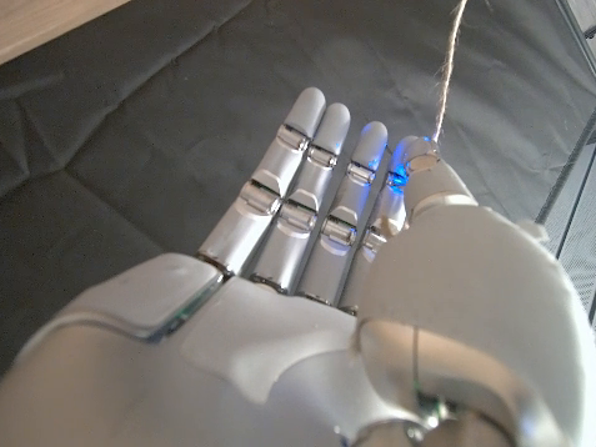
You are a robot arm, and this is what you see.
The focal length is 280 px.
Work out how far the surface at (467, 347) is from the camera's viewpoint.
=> 4.3 centimeters
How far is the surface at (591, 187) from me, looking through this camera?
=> 148.0 centimeters
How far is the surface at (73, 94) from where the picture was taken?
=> 38.5 centimeters
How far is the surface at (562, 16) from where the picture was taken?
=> 78.6 centimeters
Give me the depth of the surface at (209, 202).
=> 43.0 centimeters
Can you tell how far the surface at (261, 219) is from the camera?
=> 10.5 centimeters
